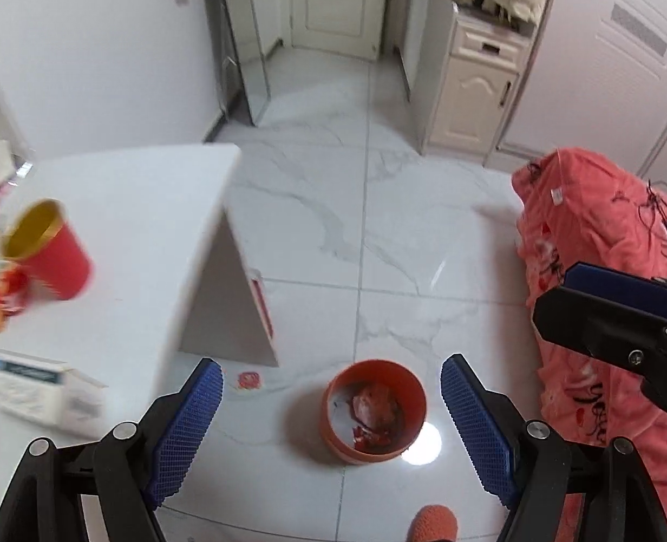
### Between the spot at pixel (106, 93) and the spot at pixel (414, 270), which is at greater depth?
The spot at pixel (414, 270)

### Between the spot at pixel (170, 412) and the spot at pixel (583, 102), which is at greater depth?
The spot at pixel (583, 102)

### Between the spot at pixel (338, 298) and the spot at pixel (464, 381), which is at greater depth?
The spot at pixel (338, 298)

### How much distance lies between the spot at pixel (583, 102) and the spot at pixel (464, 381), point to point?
1694 mm

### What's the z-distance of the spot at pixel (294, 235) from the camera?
1202 mm

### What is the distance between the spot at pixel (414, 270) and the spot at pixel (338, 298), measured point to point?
290 mm

